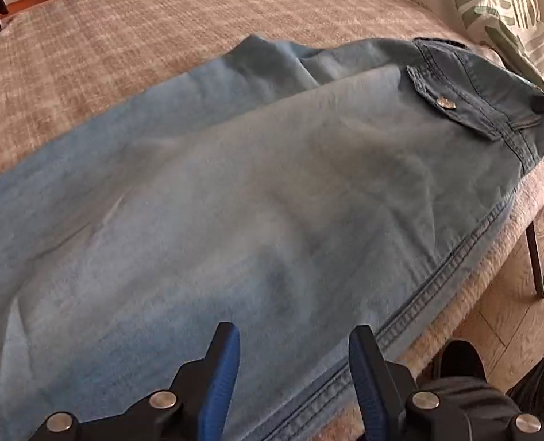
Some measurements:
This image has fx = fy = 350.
[request] how far between the spot at (x=313, y=385) and the spot at (x=304, y=393)
Measure in centimeters. Number only.
[reply] 0.6
[request] I need to know which is nearer the camera, the spot at (x=228, y=61) or the spot at (x=341, y=348).
[reply] spot at (x=341, y=348)
[request] How far from the camera would you say the spot at (x=55, y=397) is in centimeters? Number only.
[reply] 12.8
[request] Does the spot at (x=484, y=101) appear deeper in the image than the spot at (x=377, y=312)? (yes/no)
[reply] Yes.
[request] Say how far the spot at (x=228, y=61) is from the spot at (x=55, y=397). Measure in centimeters. Number only.
[reply] 27.2
[request] Estimate depth: the spot at (x=313, y=385). Measure in centimeters. Number only.
[reply] 16.0
[request] Distance between the spot at (x=377, y=312) and the spot at (x=484, y=101) please
Measure in centimeters. Number only.
[reply] 27.5
[request] the depth at the spot at (x=304, y=393) in centimeters? Number only.
[reply] 15.7
